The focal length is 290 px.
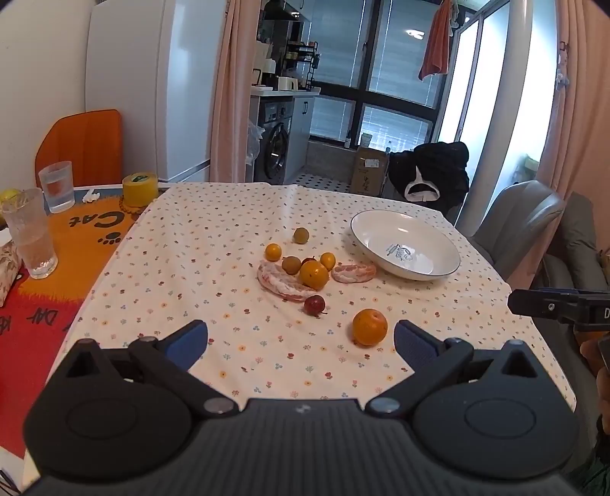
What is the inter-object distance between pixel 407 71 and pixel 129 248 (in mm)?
2887

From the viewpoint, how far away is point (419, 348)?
0.109 metres

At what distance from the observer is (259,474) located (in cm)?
3.9

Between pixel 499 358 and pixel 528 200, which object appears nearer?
pixel 499 358

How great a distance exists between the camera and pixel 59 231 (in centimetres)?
39.7

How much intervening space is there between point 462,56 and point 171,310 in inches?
106.24

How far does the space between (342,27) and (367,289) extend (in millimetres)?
2991

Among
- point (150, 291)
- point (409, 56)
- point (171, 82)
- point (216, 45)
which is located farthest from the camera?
point (409, 56)

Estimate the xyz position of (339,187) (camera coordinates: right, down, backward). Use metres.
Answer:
(0.376, -0.676, -2.777)

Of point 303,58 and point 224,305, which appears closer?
point 224,305

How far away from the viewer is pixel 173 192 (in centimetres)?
56.0

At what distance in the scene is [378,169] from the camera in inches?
98.30

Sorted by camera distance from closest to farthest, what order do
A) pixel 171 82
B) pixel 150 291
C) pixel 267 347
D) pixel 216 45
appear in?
pixel 267 347
pixel 150 291
pixel 171 82
pixel 216 45

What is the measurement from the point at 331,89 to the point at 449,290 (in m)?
2.759

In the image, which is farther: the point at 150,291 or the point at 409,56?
the point at 409,56

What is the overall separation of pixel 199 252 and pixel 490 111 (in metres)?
1.479

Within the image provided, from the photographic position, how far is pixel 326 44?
2328 mm

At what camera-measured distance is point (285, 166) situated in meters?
2.308

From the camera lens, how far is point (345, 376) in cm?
27.6

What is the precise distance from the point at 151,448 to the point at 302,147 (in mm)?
2869

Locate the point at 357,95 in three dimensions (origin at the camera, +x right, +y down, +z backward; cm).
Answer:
(55.6, -161.0, -251.1)

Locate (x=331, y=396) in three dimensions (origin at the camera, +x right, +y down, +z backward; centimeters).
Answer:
(2.8, 13.9, -25.5)

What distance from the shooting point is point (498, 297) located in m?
0.424
